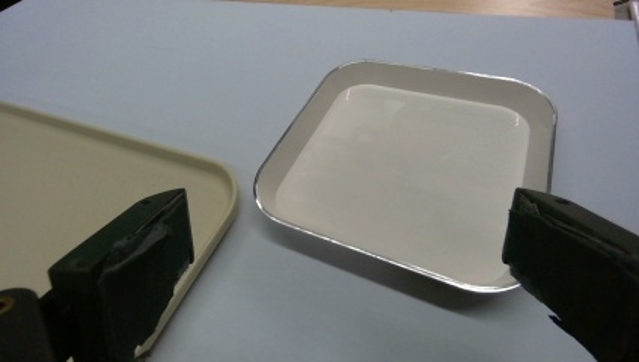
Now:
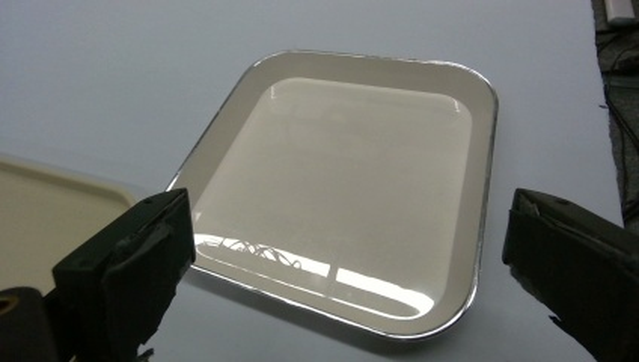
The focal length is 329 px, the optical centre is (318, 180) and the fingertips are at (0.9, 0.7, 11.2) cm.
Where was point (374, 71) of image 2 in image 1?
[441, 83]
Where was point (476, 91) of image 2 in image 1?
[536, 105]
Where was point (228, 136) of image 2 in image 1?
[310, 128]
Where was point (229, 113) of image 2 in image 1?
[313, 108]
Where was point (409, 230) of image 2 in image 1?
[470, 212]
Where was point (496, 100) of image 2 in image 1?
[555, 113]
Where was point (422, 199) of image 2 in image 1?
[483, 192]
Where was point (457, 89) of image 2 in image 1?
[517, 103]
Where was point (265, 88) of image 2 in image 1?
[341, 91]
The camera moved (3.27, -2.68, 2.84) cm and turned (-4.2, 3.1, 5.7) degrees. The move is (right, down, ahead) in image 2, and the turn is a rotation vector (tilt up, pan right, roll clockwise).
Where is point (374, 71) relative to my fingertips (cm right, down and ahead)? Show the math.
In image 1: (441, 83)
Lens distortion: small
With the camera's turn undone = (441, 83) rotated by (4.2, -3.1, -5.7) degrees = (413, 47)
Disparity in x = 413 − 374 = 39 px
Pixels from centre = 413 − 318 = 95 px
Depth = (focal length × move right − pixels from centre × move ahead) / disparity = (329 × 3.27 − 95 × 2.84) / 39 = (1075.83 − 269.8) / 39 = 806.03 / 39 = 20.7 cm
Right of the camera = (x − centre x) × depth / focal length = (374 − 318) × 20.7 / 329 = 3.5 cm
Down from the camera = (y − centre y) × depth / focal length = (71 − 180) × 20.7 / 329 = -6.9 cm
From the fingertips = (right, down, depth) − fingertips = (3.5, -6.9, 20.7) − (0.9, 0.7, 11.2) = (2.6, -7.6, 9.5) cm
Between the fingers? no
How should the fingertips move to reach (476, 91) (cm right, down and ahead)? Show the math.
In image 1: (536, 105)
Lens distortion: small
With the camera's turn undone = (536, 105) rotated by (4.2, -3.1, -5.7) degrees = (506, 62)
Disparity in x = 506 − 476 = 30 px
Pixels from centre = 506 − 318 = 188 px
Depth = (focal length × move right − pixels from centre × move ahead) / disparity = (329 × 3.27 − 188 × 2.84) / 30 = (1075.83 − 533.92) / 30 = 541.91 / 30 = 18.1 cm
Right of the camera = (x − centre x) × depth / focal length = (476 − 318) × 18.1 / 329 = 8.7 cm
Down from the camera = (y − centre y) × depth / focal length = (91 − 180) × 18.1 / 329 = -4.9 cm
From the fingertips = (right, down, depth) − fingertips = (8.7, -4.9, 18.1) − (0.9, 0.7, 11.2) = (7.8, -5.6, 6.9) cm
Between the fingers? no
